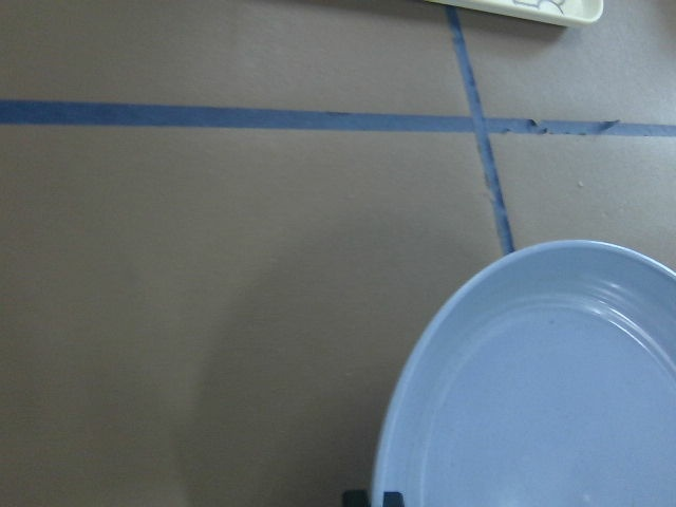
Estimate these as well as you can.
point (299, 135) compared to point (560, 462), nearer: point (560, 462)
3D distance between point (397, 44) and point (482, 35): 0.072 m
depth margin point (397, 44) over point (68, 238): 0.098 m
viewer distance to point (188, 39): 0.219 m
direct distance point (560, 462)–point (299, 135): 0.183 m
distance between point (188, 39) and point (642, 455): 0.271 m
